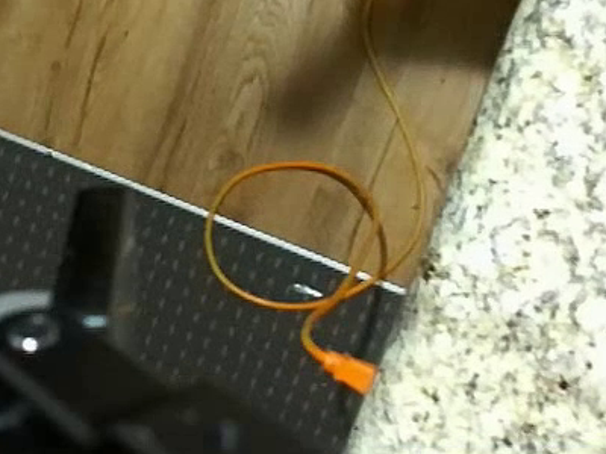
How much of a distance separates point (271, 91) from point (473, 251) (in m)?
0.929

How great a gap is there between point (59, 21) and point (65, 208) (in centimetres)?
25.7

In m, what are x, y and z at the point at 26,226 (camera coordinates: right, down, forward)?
(-0.385, -0.001, 1.529)

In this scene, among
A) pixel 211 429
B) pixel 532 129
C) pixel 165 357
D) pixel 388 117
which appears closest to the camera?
pixel 211 429

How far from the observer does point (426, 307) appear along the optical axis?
573mm

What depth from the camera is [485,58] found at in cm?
141.4

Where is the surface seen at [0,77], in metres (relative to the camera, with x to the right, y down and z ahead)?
(-0.423, -0.208, 1.515)

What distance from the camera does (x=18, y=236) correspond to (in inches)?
60.40

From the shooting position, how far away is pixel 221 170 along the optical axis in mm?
1493

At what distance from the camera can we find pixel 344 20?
1.432m

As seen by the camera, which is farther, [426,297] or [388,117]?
[388,117]

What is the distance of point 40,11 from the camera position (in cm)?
148.9

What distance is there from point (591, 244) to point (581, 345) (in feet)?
0.168

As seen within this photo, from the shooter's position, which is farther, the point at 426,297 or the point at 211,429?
the point at 426,297

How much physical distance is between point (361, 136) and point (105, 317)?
1.341 metres

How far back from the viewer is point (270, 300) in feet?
4.933

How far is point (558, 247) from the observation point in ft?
1.826

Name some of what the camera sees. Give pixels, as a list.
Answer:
- orange cord (303, 167)
